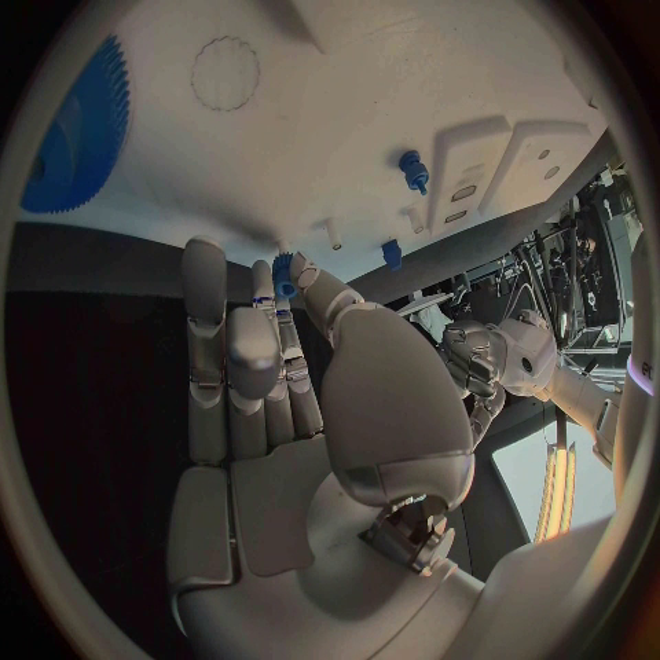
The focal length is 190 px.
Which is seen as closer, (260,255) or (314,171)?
(314,171)

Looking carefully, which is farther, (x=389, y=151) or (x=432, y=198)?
(x=432, y=198)

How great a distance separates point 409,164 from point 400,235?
0.340 ft

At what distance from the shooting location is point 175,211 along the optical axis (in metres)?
0.072

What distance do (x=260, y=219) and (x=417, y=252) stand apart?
9.02 inches

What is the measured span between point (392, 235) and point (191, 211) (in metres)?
0.180

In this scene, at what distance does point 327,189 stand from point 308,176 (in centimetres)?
1.7

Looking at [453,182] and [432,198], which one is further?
[432,198]

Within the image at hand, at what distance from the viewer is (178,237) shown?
8.8 cm

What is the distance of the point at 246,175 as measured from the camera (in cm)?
7.4

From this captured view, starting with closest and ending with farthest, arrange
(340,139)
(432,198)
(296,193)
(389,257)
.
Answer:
1. (340,139)
2. (296,193)
3. (432,198)
4. (389,257)

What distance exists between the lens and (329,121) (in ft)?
0.200

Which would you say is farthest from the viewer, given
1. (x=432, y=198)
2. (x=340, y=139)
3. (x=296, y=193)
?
(x=432, y=198)

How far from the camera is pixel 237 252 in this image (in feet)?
0.426

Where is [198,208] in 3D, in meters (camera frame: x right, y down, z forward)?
(-0.068, -0.053, 0.078)

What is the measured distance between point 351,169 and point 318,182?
0.020 m

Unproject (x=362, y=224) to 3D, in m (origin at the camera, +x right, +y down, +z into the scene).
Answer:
(0.032, -0.073, 0.148)

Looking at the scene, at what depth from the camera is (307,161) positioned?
7.8 centimetres

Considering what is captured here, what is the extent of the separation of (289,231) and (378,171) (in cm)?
7.1

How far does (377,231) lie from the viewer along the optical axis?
16.5cm

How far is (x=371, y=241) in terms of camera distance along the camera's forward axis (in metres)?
0.181

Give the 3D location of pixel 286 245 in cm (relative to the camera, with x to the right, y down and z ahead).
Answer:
(-3.0, -5.4, 14.0)

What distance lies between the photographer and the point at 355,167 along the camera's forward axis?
8.9 cm
